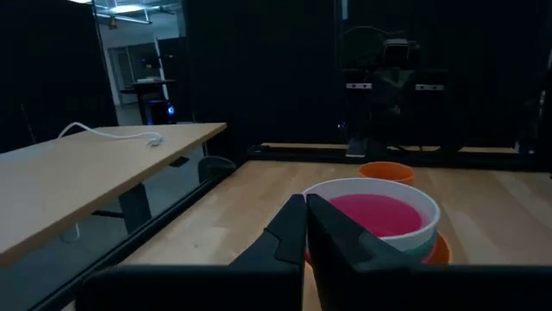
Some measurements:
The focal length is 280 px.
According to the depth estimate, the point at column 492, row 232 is 43 cm from the camera.
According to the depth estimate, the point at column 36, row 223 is 55 cm from the camera.
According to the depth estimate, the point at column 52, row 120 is 153 cm from the camera.
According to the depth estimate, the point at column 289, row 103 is 112 cm from the camera.
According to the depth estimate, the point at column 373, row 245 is 7 cm from the camera.
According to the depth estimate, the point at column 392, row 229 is 34 cm from the camera.
